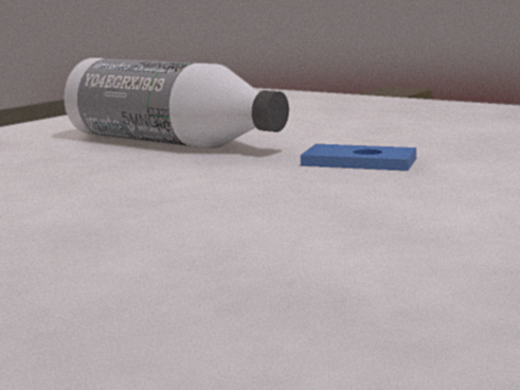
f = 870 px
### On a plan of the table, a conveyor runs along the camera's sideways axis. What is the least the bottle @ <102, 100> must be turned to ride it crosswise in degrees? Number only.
54

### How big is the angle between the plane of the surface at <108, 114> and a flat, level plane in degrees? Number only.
75

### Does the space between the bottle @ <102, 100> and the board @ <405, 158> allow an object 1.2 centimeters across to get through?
yes

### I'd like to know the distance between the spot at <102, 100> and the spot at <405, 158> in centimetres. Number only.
25.0

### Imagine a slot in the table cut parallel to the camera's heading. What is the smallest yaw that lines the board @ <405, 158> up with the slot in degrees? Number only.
72

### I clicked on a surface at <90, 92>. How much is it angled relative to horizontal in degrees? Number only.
75

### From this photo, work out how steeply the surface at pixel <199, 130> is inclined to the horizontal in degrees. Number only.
63

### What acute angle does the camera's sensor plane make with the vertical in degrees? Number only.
14

